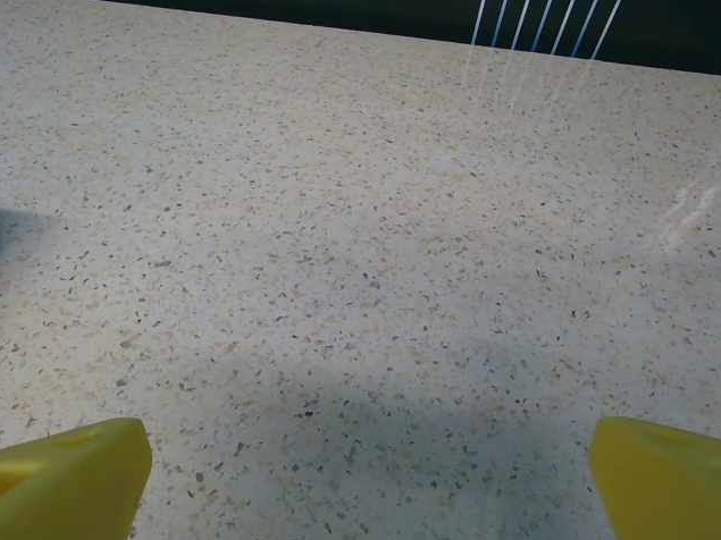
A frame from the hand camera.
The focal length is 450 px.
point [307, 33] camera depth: 0.382 m
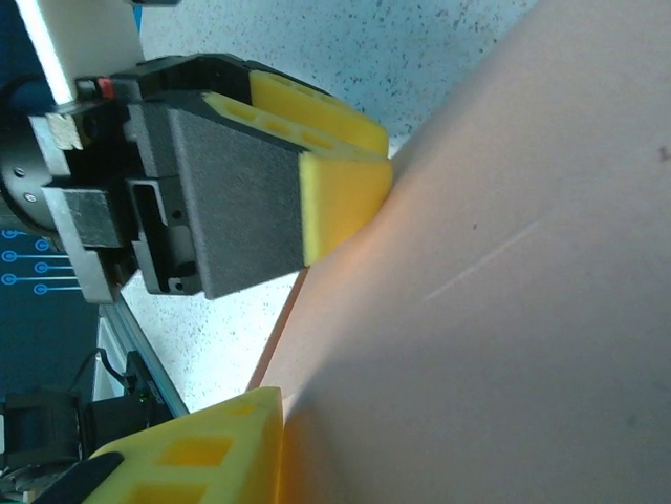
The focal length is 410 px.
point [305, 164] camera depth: 0.108 m
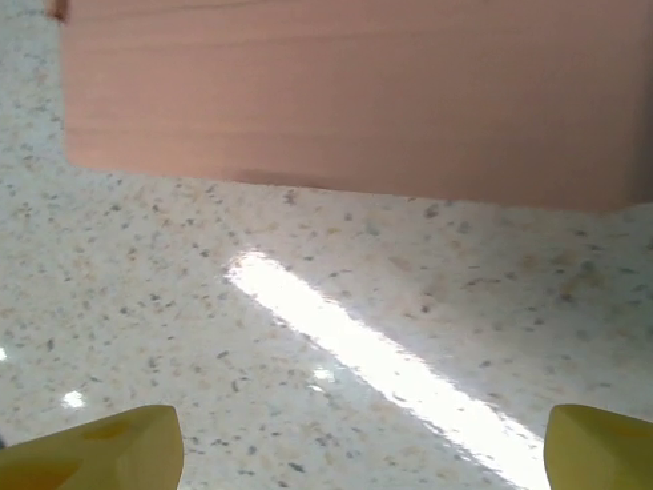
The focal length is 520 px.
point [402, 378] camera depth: 0.152 m
